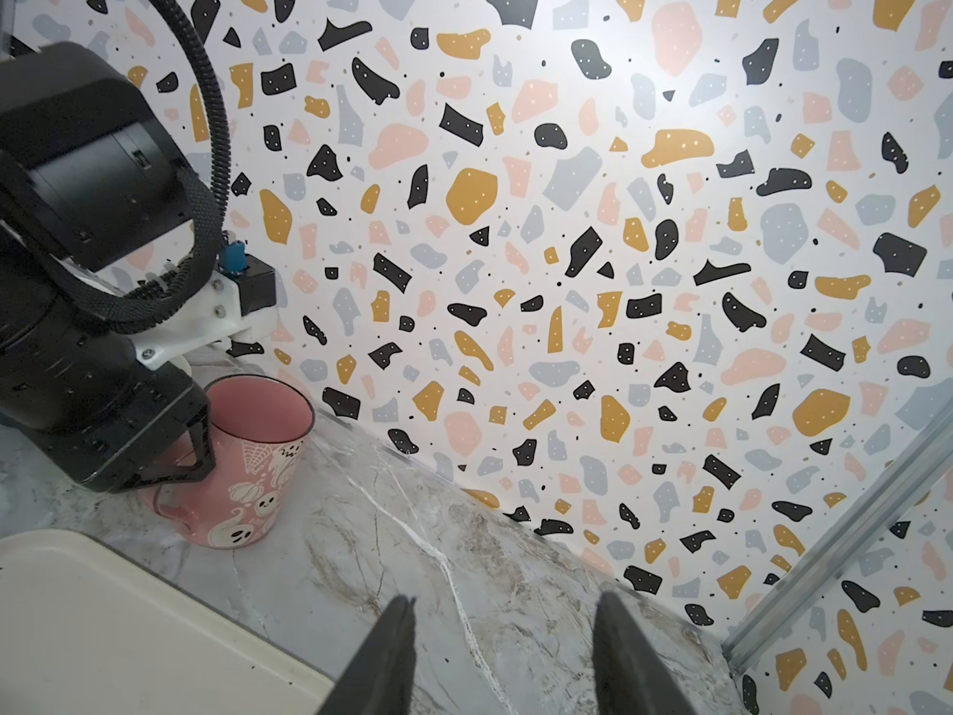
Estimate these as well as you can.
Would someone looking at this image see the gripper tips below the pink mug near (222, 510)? Yes.
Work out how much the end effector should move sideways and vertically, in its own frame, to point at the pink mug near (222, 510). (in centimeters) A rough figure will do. It's 22 cm to the left and 17 cm down in the gripper's frame.
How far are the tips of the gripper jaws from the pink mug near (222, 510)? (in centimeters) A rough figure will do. Something like 35 cm.
